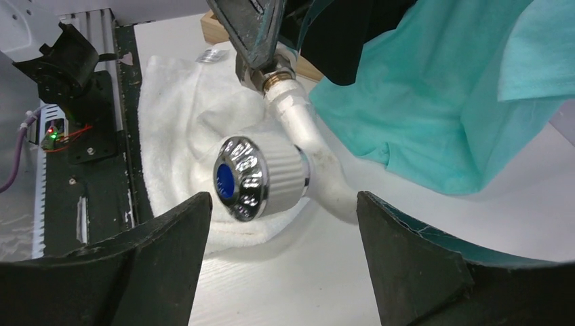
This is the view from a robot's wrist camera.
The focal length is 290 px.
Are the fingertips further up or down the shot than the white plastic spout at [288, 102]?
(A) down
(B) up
A
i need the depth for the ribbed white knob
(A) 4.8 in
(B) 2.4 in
A
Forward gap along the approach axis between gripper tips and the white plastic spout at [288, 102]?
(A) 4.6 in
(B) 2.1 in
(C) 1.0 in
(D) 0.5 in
B
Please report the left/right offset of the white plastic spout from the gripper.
0.1 in right
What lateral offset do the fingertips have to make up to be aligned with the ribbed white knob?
0.3 in left
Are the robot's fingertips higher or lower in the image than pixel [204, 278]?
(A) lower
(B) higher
B
